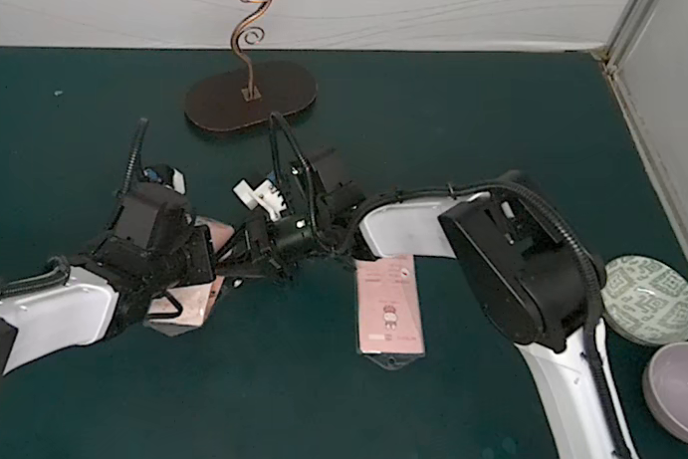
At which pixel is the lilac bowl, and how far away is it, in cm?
(683, 389), 85.7 cm
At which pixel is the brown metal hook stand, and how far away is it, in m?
(266, 96), 1.168 m
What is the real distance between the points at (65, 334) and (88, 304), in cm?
3.2
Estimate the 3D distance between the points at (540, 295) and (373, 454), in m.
0.346
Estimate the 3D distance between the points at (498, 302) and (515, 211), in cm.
9.9
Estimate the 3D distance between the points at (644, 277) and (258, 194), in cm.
51.1
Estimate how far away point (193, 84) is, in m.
1.184
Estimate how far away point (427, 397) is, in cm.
90.0
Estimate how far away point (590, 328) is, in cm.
59.0
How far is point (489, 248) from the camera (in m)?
0.611
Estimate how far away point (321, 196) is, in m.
0.876
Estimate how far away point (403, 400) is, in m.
0.894
